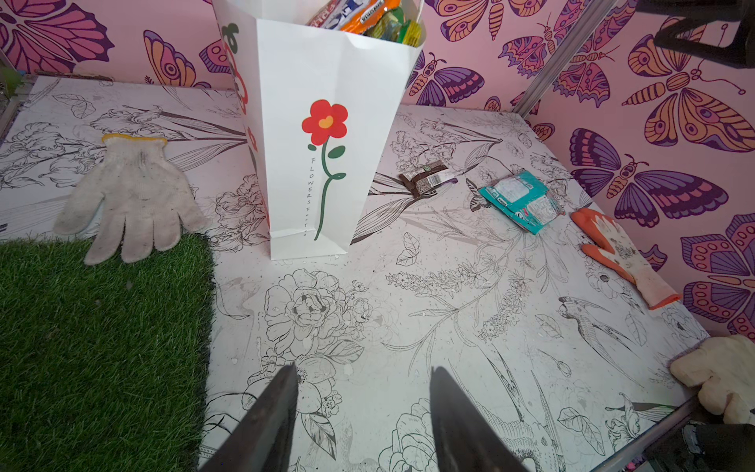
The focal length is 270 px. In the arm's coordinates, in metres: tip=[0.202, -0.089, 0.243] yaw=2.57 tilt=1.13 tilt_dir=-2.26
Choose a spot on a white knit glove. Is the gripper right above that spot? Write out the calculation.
White knit glove: at (140, 184)
Where the gripper would land: (303, 424)
Error right in the picture: about -0.256 m
Error up in the picture: about 0.255 m
Picture right, in the arm's axes = (cos(yaw), sin(yaw)) = (cos(2.57), sin(2.57)) = (-0.841, 0.541)
Picture up, in the arm's axes = (-sin(yaw), cos(yaw)) = (-0.541, -0.841)
Move = error right * picture right + error up * picture up = -0.256 * (-0.841, 0.541) + 0.255 * (-0.541, -0.841) = (0.077, -0.353) m
New position = tip + move = (0.202, -0.089) + (0.077, -0.353) = (0.279, -0.442) m
Distance to move = sqrt(0.077^2 + (-0.353)^2) = 0.361 m
Lined up (within 0.02 m)? 0.361 >= 0.02, so no
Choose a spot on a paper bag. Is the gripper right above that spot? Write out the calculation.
Paper bag: at (321, 82)
Where the gripper would land: (303, 424)
Error right in the picture: about -0.030 m (as if seen from straight overhead; perspective puts the point's pixel right of the landing spot)
Error up in the picture: about 0.184 m
Picture right, in the arm's axes = (cos(yaw), sin(yaw)) = (cos(2.57), sin(2.57)) = (-0.841, 0.541)
Picture up, in the arm's axes = (-sin(yaw), cos(yaw)) = (-0.541, -0.841)
Move = error right * picture right + error up * picture up = -0.030 * (-0.841, 0.541) + 0.184 * (-0.541, -0.841) = (-0.074, -0.171) m
New position = tip + move = (0.202, -0.089) + (-0.074, -0.171) = (0.128, -0.260) m
Distance to move = sqrt((-0.074)^2 + (-0.171)^2) = 0.186 m
Lined up (within 0.02 m)? 0.186 >= 0.02, so no
